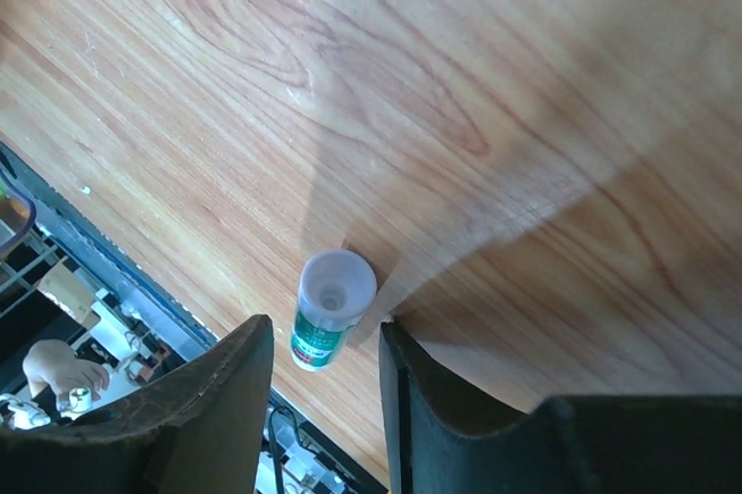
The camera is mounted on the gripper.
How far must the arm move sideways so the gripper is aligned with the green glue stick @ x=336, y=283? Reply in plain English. The lateral offset of the green glue stick @ x=336, y=283 from the gripper fingertips is 0.4 centimeters right.
